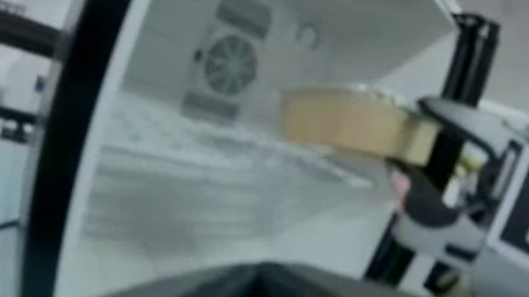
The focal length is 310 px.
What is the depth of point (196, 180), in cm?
41.7
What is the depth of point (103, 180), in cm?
34.1
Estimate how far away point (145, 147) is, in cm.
19.8
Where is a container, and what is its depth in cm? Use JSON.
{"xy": [353, 124], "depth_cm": 21.4}
